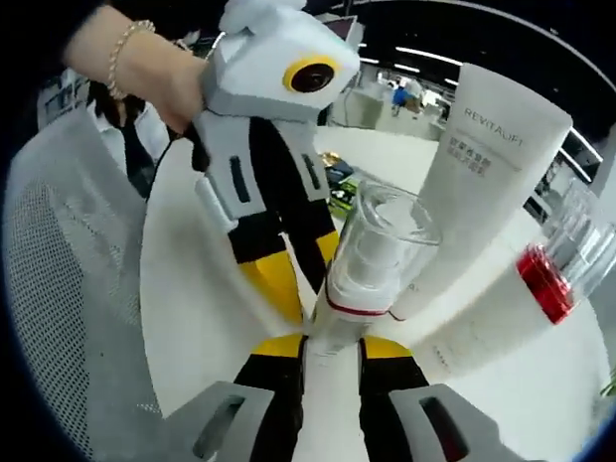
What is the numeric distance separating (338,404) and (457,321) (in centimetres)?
9.5

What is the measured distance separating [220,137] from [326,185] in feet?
0.253

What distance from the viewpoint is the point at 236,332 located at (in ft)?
0.442

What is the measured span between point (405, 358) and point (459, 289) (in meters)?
0.180

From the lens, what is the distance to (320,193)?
13.6cm

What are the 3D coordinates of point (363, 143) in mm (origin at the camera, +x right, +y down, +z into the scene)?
(142, -232, 505)

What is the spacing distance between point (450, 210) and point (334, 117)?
388.2 centimetres

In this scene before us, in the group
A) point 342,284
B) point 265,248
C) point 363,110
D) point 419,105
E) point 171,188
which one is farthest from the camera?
point 363,110

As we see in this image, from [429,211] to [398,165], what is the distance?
39.7 centimetres

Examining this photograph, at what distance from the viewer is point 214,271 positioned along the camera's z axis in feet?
0.556

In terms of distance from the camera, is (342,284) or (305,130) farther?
(305,130)

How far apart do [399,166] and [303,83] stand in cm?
41.0

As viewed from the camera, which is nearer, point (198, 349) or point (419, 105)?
point (198, 349)

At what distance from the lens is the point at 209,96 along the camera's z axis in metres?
0.083

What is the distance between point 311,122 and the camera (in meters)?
0.142

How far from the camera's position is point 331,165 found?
349mm

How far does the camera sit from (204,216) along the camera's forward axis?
0.218m

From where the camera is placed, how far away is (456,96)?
66mm

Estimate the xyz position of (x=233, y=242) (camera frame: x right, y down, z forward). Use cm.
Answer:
(-3.6, 0.6, 9.8)

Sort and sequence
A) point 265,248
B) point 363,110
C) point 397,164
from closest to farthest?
point 265,248 < point 397,164 < point 363,110

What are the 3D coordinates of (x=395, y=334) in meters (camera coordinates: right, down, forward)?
(0.072, 0.087, 0.149)

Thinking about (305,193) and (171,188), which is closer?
(305,193)

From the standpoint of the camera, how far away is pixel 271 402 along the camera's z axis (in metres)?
0.048
